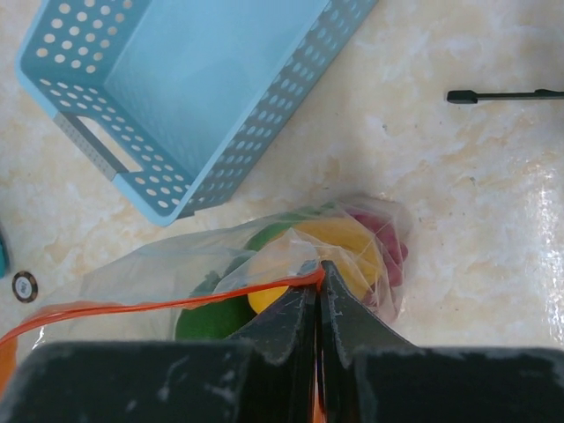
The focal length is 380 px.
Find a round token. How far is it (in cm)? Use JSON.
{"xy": [25, 281], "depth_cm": 46.0}
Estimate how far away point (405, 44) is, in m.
0.31
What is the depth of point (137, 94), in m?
0.39
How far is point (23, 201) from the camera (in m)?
0.45
